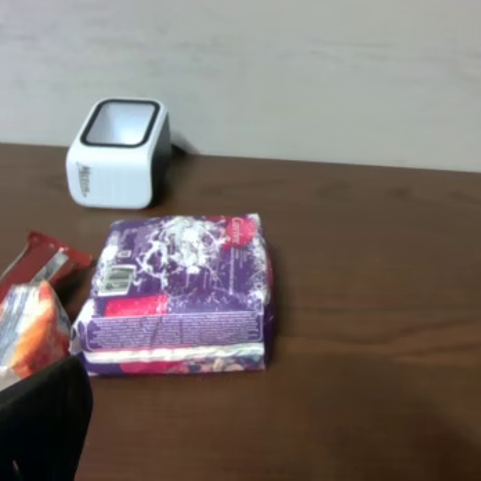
### Where is the white barcode scanner at (x=119, y=151) left-right relative to the gripper fingers, and how far in inches?
7.6 in to the left

### In the left-right direction, how far is the purple snack pack at (x=174, y=319) from the fingers in inches?
3.2 in to the left

### Does the TCP fall short of the purple snack pack at (x=174, y=319) after 8 in along its heading?
No

### how far ahead along the gripper direction is the white barcode scanner at (x=119, y=151)
Measure in inches.
14.7 in

